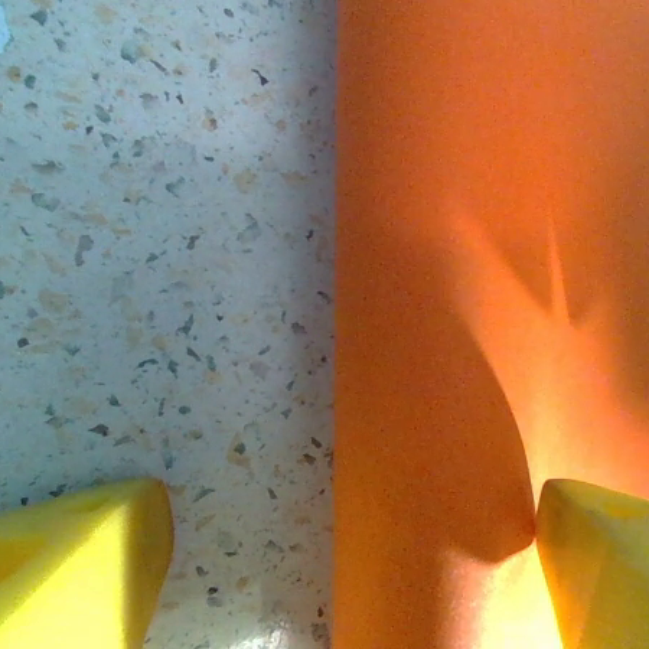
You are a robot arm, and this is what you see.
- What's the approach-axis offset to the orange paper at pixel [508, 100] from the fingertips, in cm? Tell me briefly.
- About 3.9 centimetres.
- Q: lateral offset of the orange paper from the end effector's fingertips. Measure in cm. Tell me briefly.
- For the orange paper: 2.8 centimetres to the right.
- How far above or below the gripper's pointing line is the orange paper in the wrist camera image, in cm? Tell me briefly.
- Approximately 5.9 centimetres up.
